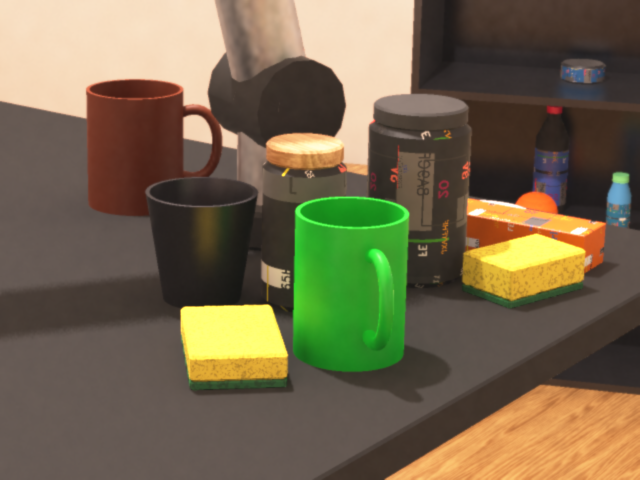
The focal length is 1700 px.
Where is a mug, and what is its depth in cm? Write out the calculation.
Location: (350, 283)
Edges: (349, 371), (352, 197)
Size in pixels = √((352 − 349)² + (371 − 197)²) = 174 px
Real size ≈ 13.3 cm
Depth = focal length × real size ÷ size in pixels = 1700 × 13.3 ÷ 174 = 129.9 cm
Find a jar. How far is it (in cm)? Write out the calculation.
Location: (424, 178)
Edges: (412, 287), (421, 94)
Size in pixels = √((421 − 412)² + (287 − 94)²) = 193 px
Real size ≈ 16.0 cm
Depth = focal length × real size ÷ size in pixels = 1700 × 16.0 ÷ 193 = 140.9 cm
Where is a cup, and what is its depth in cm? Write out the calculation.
Location: (201, 238)
Edges: (154, 244), (249, 239)
Size in pixels = √((249 − 154)² + (244 − 239)²) = 95 px
Real size ≈ 7.4 cm
Depth = focal length × real size ÷ size in pixels = 1700 × 7.4 ÷ 95 = 132.4 cm
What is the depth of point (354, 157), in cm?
489.9
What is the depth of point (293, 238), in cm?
130.2
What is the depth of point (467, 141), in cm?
137.1
